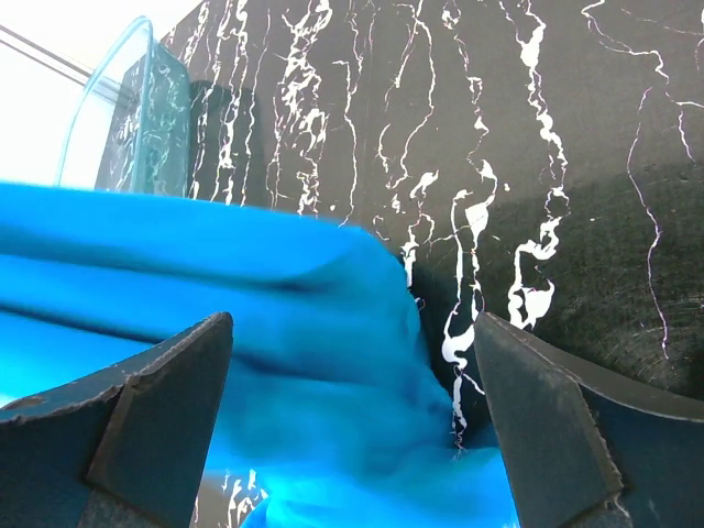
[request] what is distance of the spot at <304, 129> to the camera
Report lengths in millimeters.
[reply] Around 384 mm.
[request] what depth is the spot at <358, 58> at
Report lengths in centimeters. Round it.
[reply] Around 36 cm.
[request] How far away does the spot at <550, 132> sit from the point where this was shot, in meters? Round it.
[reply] Around 0.24 m.
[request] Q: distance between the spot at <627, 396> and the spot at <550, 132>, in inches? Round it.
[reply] Around 8 in.
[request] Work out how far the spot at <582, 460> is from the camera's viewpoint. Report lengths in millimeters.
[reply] Around 80 mm.
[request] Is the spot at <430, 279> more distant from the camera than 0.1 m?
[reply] Yes.
